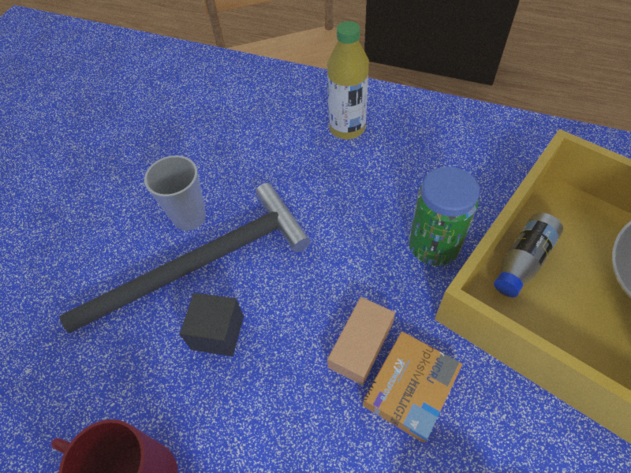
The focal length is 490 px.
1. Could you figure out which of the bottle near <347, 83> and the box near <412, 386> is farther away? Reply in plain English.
Of the bottle near <347, 83> and the box near <412, 386>, the more remote from the camera is the bottle.
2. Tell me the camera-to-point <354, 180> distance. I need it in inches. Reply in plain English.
The camera sees point <354, 180> at a depth of 28.1 inches.
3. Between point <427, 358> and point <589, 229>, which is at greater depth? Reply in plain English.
From the camera's viewpoint, the farther of point <427, 358> and point <589, 229> is point <589, 229>.
